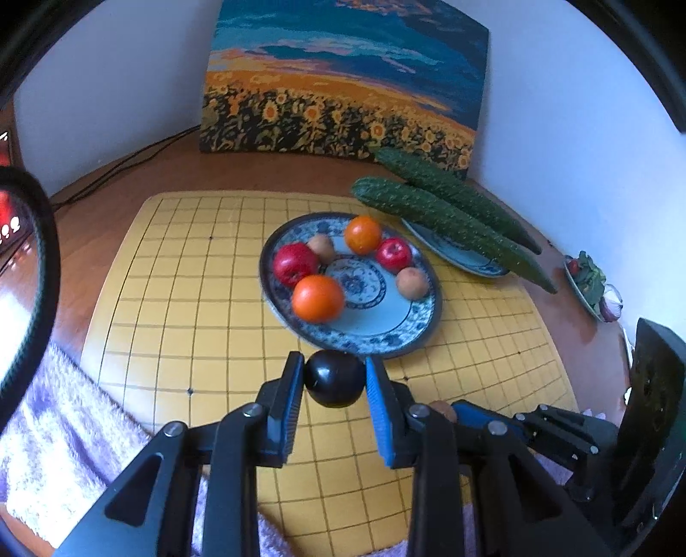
greater camera distance (the blue-patterned fruit plate at pixel (386, 330), pixel (451, 215)):
pixel (451, 215)
dark purple plum pixel:
(335, 384)
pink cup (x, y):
not in view
